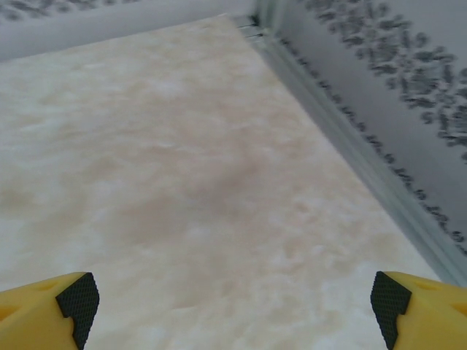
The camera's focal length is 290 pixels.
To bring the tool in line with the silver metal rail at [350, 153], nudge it right.
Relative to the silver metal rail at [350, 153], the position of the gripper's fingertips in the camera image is lower.
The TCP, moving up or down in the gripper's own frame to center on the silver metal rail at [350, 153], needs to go 54 mm down.
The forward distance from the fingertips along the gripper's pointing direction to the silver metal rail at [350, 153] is 261 mm.
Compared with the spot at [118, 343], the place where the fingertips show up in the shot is higher.
